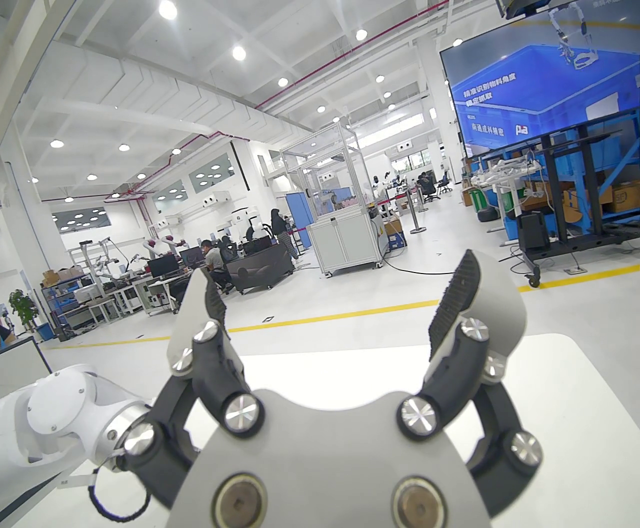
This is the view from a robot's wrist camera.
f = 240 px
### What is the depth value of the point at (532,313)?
That's 148.7 centimeters.

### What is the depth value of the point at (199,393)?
That's 8.6 centimeters.

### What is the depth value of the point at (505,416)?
That's 8.0 centimeters.

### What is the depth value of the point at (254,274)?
That's 445.5 centimeters.

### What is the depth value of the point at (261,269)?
That's 442.5 centimeters.

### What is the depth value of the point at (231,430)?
That's 7.0 centimeters.

